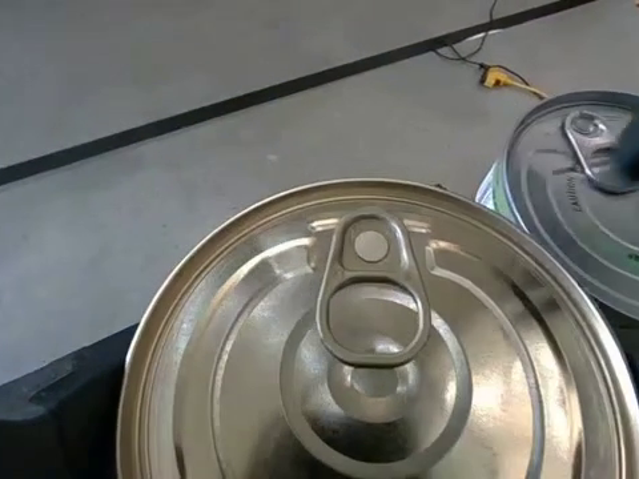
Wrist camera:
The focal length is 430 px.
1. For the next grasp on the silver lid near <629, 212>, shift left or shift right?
right
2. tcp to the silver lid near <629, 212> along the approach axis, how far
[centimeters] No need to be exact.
3 centimeters
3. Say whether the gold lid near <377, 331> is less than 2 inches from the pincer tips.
yes
